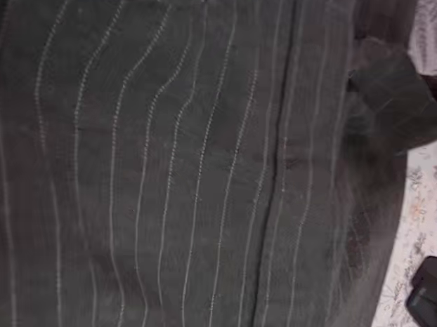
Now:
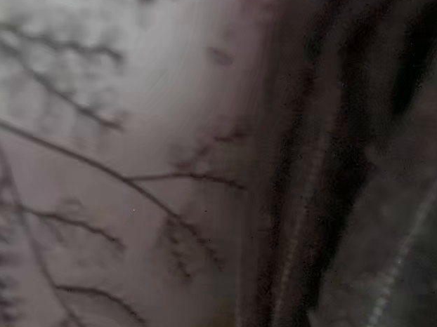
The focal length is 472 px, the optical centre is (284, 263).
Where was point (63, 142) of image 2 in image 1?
out of view
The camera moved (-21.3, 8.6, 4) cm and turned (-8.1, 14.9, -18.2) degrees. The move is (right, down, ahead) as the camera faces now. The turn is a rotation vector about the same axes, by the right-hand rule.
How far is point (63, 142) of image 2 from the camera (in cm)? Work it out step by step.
Match in image 1: out of view, so can't triangulate
Depth ≈ 5.5 cm
